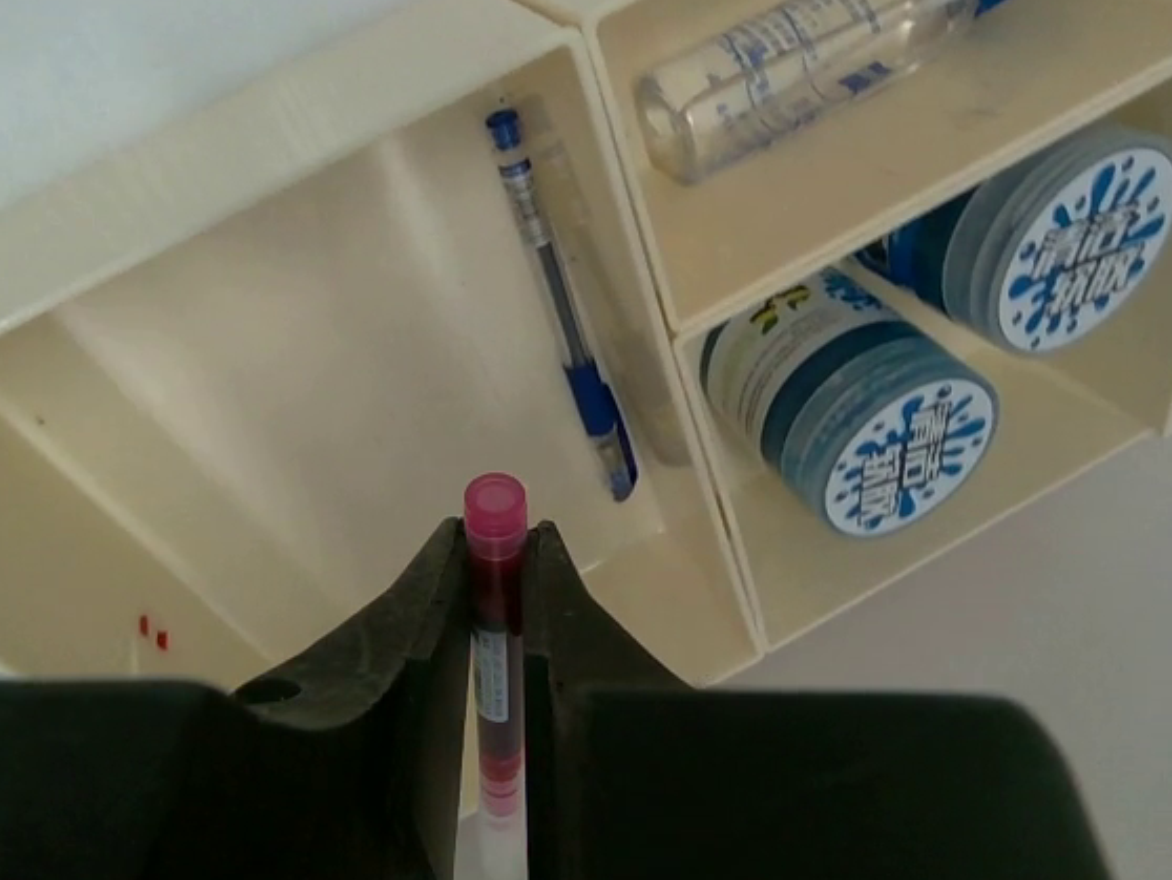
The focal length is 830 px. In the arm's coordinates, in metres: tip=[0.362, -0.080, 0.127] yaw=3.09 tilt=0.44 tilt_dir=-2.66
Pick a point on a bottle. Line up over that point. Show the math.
Bottle: pixel (828, 38)
Spot straight below the gripper: (366, 277)
Gap right in the image ≈ 0.122 m
Gap up in the image ≈ 0.057 m
Image right, in the arm's axes = (cos(yaw), sin(yaw)) = (cos(3.09), sin(3.09)) = (-0.999, 0.052)
Image up, in the arm's axes = (-sin(yaw), cos(yaw)) = (-0.052, -0.999)
Move = gap right · image right + gap up · image up = 0.122 · (-0.999, 0.052) + 0.057 · (-0.052, -0.999) = (-0.125, -0.051) m
Goal = tip + move = (0.362, -0.080) + (-0.125, -0.051) = (0.237, -0.131) m
Distance to move = √((-0.125)² + (-0.051)²) = 0.135 m
Lined up before the move (within 0.02 m)? 0.135 ≥ 0.02, so no
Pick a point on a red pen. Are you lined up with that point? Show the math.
Red pen: pixel (494, 507)
Spot straight below the gripper: (366, 277)
Gap right in the image ≈ -0.005 m, ignoring height (the point only appears right of the landing spot because of the viewpoint)
Gap up in the image ≈ 0.019 m, ignoring height (the point only appears below the landing spot because of the viewpoint)
Image right, in the arm's axes = (cos(yaw), sin(yaw)) = (cos(3.09), sin(3.09)) = (-0.999, 0.052)
Image up, in the arm's axes = (-sin(yaw), cos(yaw)) = (-0.052, -0.999)
Move = gap right · image right + gap up · image up = -0.005 · (-0.999, 0.052) + 0.019 · (-0.052, -0.999) = (0.004, -0.019) m
Goal = tip + move = (0.362, -0.080) + (0.004, -0.019) = (0.366, -0.099) m
Distance to move = √(0.004² + (-0.019)²) = 0.019 m
Lined up (within 0.02 m)? 0.019 < 0.02, so yes
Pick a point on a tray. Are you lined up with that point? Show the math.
Tray: pixel (261, 154)
Spot straight below the gripper: (366, 277)
Gap right in the image ≈ -0.025 m
Gap up in the image ≈ 0.054 m
Image right, in the arm's axes = (cos(yaw), sin(yaw)) = (cos(3.09), sin(3.09)) = (-0.999, 0.052)
Image up, in the arm's axes = (-sin(yaw), cos(yaw)) = (-0.052, -0.999)
Move = gap right · image right + gap up · image up = -0.025 · (-0.999, 0.052) + 0.054 · (-0.052, -0.999) = (0.022, -0.055) m
Goal = tip + move = (0.362, -0.080) + (0.022, -0.055) = (0.384, -0.135) m
Distance to move = √(0.022² + (-0.055)²) = 0.059 m
Lined up (within 0.02 m)? 0.059 ≥ 0.02, so no
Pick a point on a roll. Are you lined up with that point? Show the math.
Roll: pixel (868, 418)
Spot straight below the gripper: (366, 277)
Gap right in the image ≈ 0.120 m
Gap up in the image ≈ -0.031 m
Image right, in the arm's axes = (cos(yaw), sin(yaw)) = (cos(3.09), sin(3.09)) = (-0.999, 0.052)
Image up, in the arm's axes = (-sin(yaw), cos(yaw)) = (-0.052, -0.999)
Move = gap right · image right + gap up · image up = 0.120 · (-0.999, 0.052) + (-0.031) · (-0.052, -0.999) = (-0.118, 0.037) m
Goal = tip + move = (0.362, -0.080) + (-0.118, 0.037) = (0.244, -0.043) m
Distance to move = √((-0.118)² + 0.037²) = 0.124 m
Lined up (within 0.02 m)? 0.124 ≥ 0.02, so no
